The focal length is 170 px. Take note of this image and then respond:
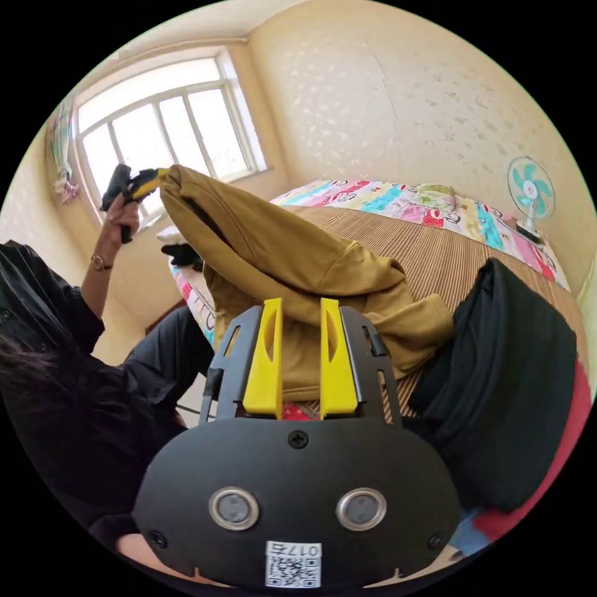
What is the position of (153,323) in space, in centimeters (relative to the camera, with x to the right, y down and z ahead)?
(-165.1, 26.7, 155.7)

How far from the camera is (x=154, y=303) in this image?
5.009 ft

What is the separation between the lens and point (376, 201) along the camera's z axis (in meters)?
0.95

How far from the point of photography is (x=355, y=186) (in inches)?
51.44

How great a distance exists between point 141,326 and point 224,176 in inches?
78.76

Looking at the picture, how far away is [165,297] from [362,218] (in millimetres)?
1996

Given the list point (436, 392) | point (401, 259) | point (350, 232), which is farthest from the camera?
point (350, 232)

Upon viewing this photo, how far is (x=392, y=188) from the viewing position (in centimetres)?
112.8

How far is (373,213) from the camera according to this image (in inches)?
31.67

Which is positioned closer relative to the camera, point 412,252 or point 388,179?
point 412,252

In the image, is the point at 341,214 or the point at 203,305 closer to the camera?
the point at 203,305

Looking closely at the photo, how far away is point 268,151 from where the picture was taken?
167.8 cm

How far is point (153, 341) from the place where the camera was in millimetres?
461

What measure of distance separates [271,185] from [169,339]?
2.09 meters

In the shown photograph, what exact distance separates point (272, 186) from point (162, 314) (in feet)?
6.59

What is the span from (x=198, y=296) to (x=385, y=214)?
3.088ft

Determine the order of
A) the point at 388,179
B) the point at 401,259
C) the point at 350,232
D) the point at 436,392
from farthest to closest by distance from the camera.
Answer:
the point at 388,179 → the point at 350,232 → the point at 401,259 → the point at 436,392

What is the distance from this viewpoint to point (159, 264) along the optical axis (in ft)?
4.67

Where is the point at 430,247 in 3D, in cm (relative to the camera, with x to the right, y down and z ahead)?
(48.2, -19.1, 51.7)

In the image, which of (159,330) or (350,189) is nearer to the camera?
(159,330)

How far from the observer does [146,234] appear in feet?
4.08

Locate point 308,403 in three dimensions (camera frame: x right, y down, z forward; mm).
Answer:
(17, 179, 266)

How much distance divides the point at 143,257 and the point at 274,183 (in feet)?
5.66
